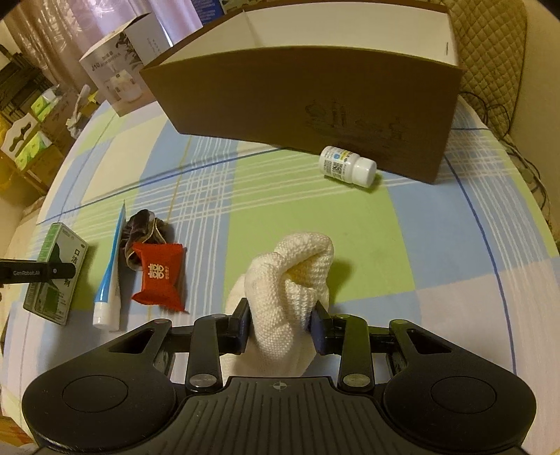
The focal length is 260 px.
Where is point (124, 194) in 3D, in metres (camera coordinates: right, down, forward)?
(-0.217, -0.067, 0.315)

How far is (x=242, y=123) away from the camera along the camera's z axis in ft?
0.859

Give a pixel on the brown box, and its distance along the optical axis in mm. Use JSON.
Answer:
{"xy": [308, 102], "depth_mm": 197}

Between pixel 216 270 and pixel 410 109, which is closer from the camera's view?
pixel 410 109

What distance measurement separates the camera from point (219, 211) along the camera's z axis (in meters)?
0.252

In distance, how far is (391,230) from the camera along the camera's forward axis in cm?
19.7

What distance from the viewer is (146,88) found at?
1.340 ft

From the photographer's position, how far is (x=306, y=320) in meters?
0.120

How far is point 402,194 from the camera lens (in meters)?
0.210

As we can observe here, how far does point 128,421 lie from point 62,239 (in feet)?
0.994

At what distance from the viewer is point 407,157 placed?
19.7 centimetres

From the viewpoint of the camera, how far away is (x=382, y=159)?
21.5 cm

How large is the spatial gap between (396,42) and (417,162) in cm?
24.9

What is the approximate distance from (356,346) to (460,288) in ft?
0.456

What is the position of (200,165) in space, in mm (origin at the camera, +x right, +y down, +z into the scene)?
(-95, -93, 296)

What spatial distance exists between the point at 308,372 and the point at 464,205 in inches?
7.49

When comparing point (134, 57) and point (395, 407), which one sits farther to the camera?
point (134, 57)

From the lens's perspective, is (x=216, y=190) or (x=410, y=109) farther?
(x=216, y=190)
